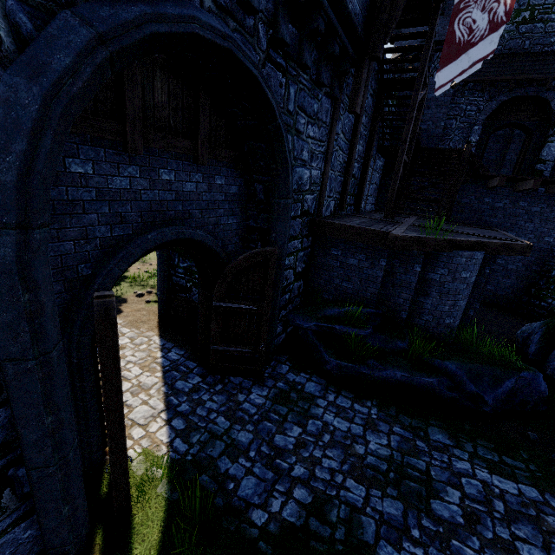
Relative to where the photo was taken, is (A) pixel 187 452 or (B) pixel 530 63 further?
(B) pixel 530 63

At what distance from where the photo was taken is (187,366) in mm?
7438

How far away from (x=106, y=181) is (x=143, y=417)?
4666 millimetres

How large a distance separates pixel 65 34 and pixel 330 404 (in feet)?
23.5

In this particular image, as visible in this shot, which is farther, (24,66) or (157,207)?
(157,207)

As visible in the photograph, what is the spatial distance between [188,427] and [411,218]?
12.3 metres

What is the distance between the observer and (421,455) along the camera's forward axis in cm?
524

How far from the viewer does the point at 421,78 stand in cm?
828

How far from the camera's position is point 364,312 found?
8.02 metres

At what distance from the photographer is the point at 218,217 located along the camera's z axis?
240 inches

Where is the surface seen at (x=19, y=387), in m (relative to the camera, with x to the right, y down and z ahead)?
(-2.40, 1.02, 2.58)

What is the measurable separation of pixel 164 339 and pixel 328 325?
4954 millimetres

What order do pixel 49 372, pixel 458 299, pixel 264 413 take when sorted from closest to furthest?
pixel 49 372
pixel 264 413
pixel 458 299

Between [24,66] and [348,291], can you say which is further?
[348,291]

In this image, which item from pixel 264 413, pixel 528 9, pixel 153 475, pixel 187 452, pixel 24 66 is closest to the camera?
pixel 24 66

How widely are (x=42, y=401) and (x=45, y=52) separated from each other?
9.96 ft

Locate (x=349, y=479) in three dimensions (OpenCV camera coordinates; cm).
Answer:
(122, 347, 475)

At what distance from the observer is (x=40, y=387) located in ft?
8.69

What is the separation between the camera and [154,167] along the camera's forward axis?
4.45 metres

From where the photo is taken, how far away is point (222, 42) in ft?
11.5

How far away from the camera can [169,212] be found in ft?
16.1

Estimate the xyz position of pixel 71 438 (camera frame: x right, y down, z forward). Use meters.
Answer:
(-2.34, 1.83, 3.15)

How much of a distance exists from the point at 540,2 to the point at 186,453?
21.5 meters
